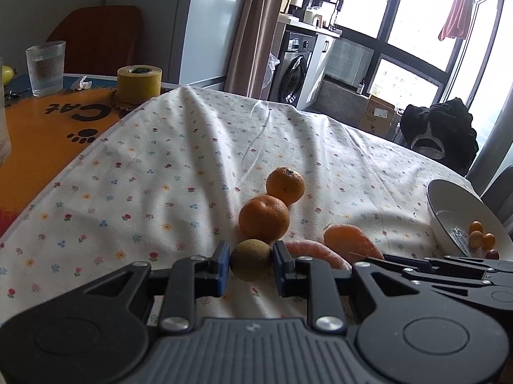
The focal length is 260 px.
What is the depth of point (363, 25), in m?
2.23
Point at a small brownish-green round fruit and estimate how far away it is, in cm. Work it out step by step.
Pixel: (250, 260)
Endpoints: (250, 239), (250, 281)
Apparent size = 281 − 239 = 42 px
True size ≈ 2.3 cm
Distance from the camera = focal length × true size ÷ apparent size = 260 × 2.3 ÷ 42 = 14.2 cm
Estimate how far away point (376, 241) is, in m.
0.26
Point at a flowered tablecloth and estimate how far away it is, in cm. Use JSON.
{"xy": [170, 174], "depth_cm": 26.6}
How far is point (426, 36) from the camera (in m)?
1.90
